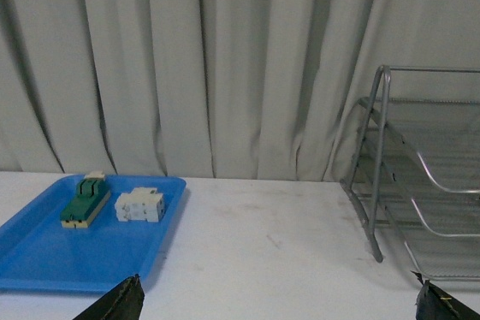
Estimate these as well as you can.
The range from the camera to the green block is 606 mm.
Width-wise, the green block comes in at 56 mm.
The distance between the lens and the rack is 541 mm.
